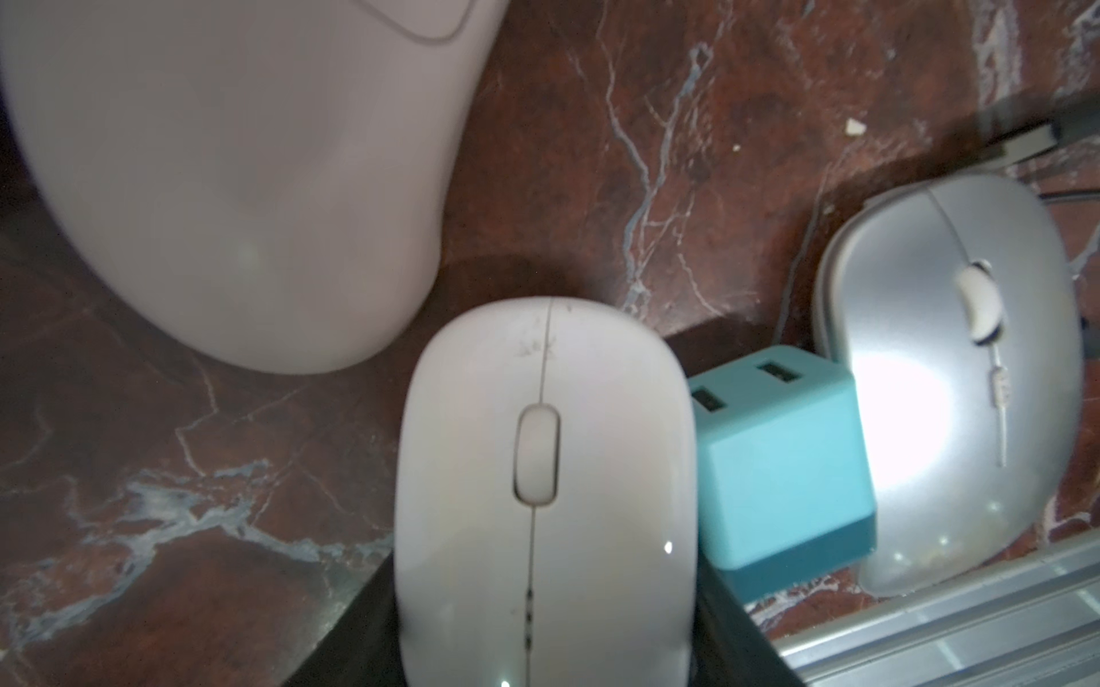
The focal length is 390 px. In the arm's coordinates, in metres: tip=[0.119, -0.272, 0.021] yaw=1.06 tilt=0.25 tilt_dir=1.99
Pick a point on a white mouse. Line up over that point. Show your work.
White mouse: pixel (547, 530)
Going straight down, the gripper lands at: (539, 520)
Offset right in the image ~ -0.003 m
Offset up in the image ~ 0.027 m, ignoring height (the point only appears below the landing spot because of the viewpoint)
Image right, in the arm's axes = (cos(yaw), sin(yaw)) = (cos(1.06), sin(1.06)) = (0.489, 0.872)
Image up, in the arm's axes = (-sin(yaw), cos(yaw)) = (-0.872, 0.489)
Move = offset right * image right + offset up * image up = -0.003 * (0.489, 0.872) + 0.027 * (-0.872, 0.489) = (-0.025, 0.011) m
Goal = tip + move = (0.119, -0.272) + (-0.025, 0.011) = (0.094, -0.261) m
Distance to move = sqrt((-0.025)**2 + 0.011**2) = 0.027 m
Lined up already (within 0.02 m)? 0.027 >= 0.02, so no
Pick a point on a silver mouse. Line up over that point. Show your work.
Silver mouse: pixel (945, 306)
Going straight down, the gripper lands at: (539, 520)
Offset right in the image ~ 0.085 m
Offset up in the image ~ 0.058 m
Image right, in the arm's axes = (cos(yaw), sin(yaw)) = (cos(1.06), sin(1.06)) = (0.489, 0.872)
Image up, in the arm's axes = (-sin(yaw), cos(yaw)) = (-0.872, 0.489)
Move = offset right * image right + offset up * image up = 0.085 * (0.489, 0.872) + 0.058 * (-0.872, 0.489) = (-0.009, 0.102) m
Goal = tip + move = (0.119, -0.272) + (-0.009, 0.102) = (0.110, -0.170) m
Distance to move = sqrt((-0.009)**2 + 0.102**2) = 0.102 m
Lined up already (within 0.02 m)? 0.102 >= 0.02, so no
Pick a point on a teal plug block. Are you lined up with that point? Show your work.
Teal plug block: pixel (785, 473)
Going straight down, the gripper lands at: (539, 520)
Offset right in the image ~ 0.049 m
Offset up in the image ~ 0.027 m
Image right, in the arm's axes = (cos(yaw), sin(yaw)) = (cos(1.06), sin(1.06)) = (0.489, 0.872)
Image up, in the arm's axes = (-sin(yaw), cos(yaw)) = (-0.872, 0.489)
Move = offset right * image right + offset up * image up = 0.049 * (0.489, 0.872) + 0.027 * (-0.872, 0.489) = (0.000, 0.056) m
Goal = tip + move = (0.119, -0.272) + (0.000, 0.056) = (0.119, -0.216) m
Distance to move = sqrt(0.000**2 + 0.056**2) = 0.056 m
Lined up (within 0.02 m)? 0.056 >= 0.02, so no
